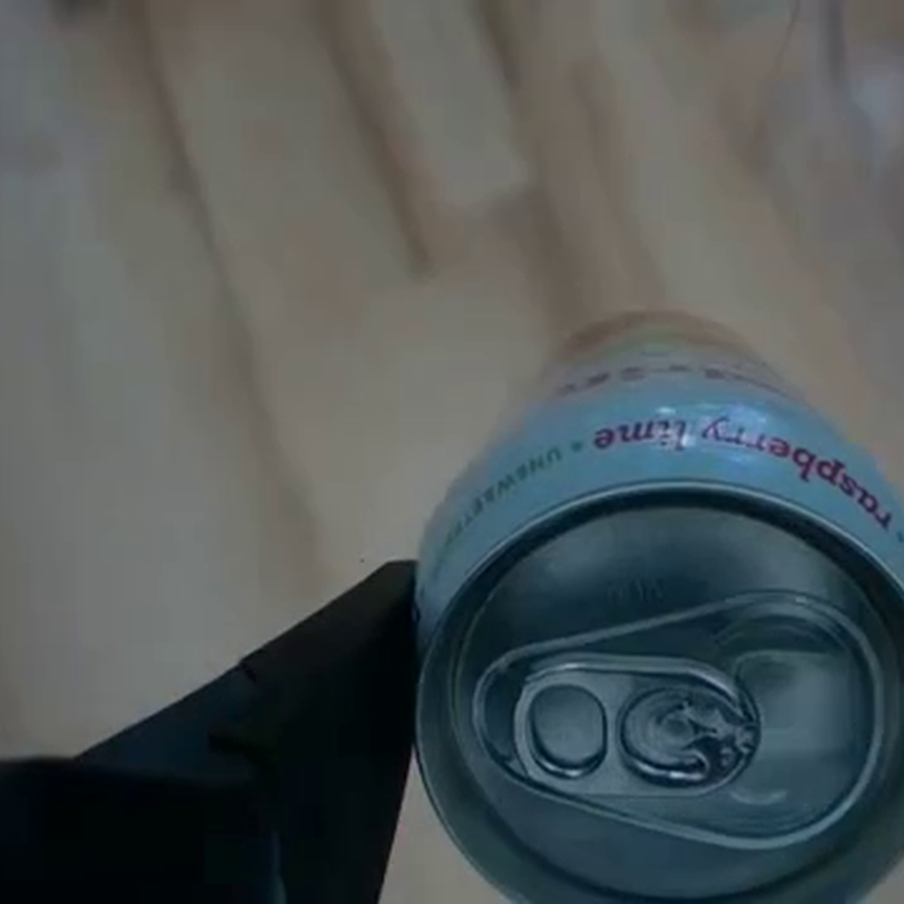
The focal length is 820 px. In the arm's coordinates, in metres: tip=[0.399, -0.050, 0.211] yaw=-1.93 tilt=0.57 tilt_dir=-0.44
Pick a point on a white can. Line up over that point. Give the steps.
White can: at (679, 659)
Where the gripper would land: (649, 593)
Offset right in the picture: about -0.001 m
Offset up in the picture: about -0.008 m
Picture right, in the arm's axes = (cos(yaw), sin(yaw)) = (cos(-1.93), sin(-1.93)) = (-0.352, -0.936)
Picture up, in the arm's axes = (-sin(yaw), cos(yaw)) = (0.936, -0.352)
Move = offset right * picture right + offset up * picture up = -0.001 * (-0.352, -0.936) + (-0.008) * (0.936, -0.352) = (-0.007, 0.004) m
Target = tip + move = (0.399, -0.050) + (-0.007, 0.004) = (0.392, -0.046) m
Distance to move = sqrt((-0.007)^2 + 0.004^2) = 0.008 m
Lined up already (within 0.02 m)? 0.008 < 0.02, so yes
